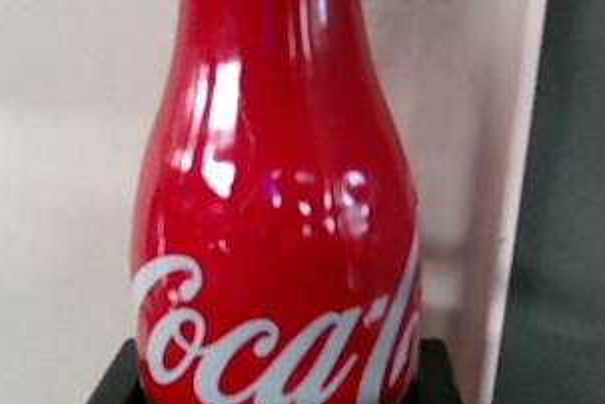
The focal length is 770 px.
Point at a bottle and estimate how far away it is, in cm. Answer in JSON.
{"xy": [276, 243], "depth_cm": 10.6}
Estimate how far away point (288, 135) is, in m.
0.106
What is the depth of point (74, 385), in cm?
20.8
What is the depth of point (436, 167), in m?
0.175
